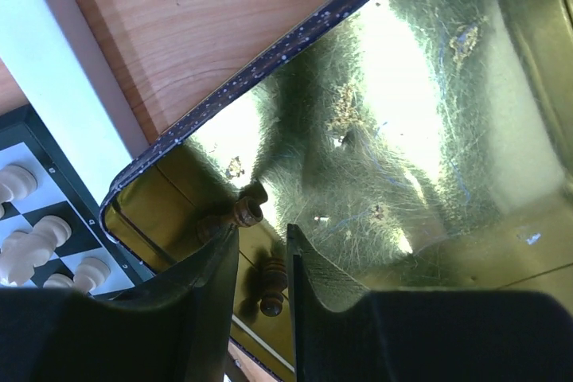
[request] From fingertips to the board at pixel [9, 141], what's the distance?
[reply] The gap is 0.121 meters.
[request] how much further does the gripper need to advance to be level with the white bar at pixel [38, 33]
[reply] I'd say 0.043 meters.
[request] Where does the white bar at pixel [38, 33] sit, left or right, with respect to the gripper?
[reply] I'm going with left.
